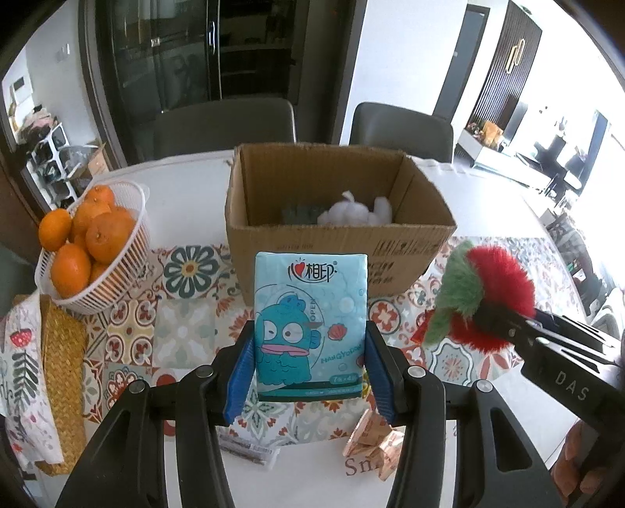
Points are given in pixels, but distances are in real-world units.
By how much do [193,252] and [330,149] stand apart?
25.8 centimetres

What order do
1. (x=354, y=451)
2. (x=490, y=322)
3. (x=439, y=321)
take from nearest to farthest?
(x=490, y=322), (x=439, y=321), (x=354, y=451)

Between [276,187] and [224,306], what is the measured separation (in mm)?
179

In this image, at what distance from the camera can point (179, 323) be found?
289 mm

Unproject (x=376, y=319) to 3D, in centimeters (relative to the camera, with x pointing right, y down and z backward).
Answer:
(9.4, 7.6, -32.3)

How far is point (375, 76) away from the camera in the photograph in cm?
100.1

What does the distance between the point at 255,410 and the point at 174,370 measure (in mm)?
117

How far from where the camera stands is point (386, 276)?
28.3cm

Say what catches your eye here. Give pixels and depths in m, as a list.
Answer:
- patterned worktop (184, 336): 0.280 m
- cartoon fish (284, 345): 0.101 m

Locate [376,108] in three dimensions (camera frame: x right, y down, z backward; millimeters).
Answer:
(189, -444, -552)

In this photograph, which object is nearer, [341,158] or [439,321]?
[439,321]

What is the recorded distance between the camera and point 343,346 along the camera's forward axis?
0.103 m

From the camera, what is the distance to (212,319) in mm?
298

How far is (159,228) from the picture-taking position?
14.70 inches

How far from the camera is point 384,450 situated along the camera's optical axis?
0.195 m

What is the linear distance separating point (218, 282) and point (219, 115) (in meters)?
0.422

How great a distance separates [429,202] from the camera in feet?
0.880

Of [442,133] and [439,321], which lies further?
[442,133]
